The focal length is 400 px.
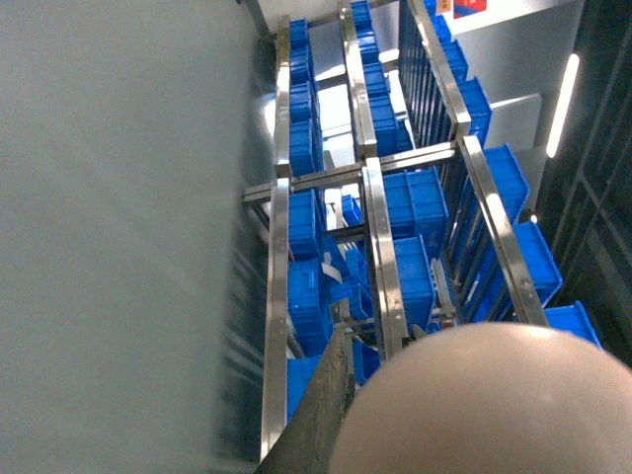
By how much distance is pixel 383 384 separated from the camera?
0.257ft

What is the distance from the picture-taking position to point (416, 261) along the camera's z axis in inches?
72.13

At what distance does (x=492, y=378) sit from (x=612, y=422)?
1.7cm

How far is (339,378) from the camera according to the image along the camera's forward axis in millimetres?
92

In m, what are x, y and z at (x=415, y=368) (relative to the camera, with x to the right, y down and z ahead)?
(0.017, 0.023, 0.077)

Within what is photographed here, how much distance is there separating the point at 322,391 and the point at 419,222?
1951 mm

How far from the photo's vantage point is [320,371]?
0.291ft

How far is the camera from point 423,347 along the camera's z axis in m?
0.08

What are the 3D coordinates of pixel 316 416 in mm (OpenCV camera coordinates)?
(-2, 33, 76)

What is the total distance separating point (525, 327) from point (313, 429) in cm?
4.5

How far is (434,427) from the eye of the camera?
0.216ft

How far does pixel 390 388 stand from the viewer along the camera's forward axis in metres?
0.08

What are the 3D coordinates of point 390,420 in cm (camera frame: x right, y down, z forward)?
(1.1, 3.1, 7.0)

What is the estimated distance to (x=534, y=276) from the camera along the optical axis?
1.68 metres

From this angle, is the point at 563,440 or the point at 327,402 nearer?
the point at 563,440

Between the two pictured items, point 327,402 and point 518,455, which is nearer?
point 518,455

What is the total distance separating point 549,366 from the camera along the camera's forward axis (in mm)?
67
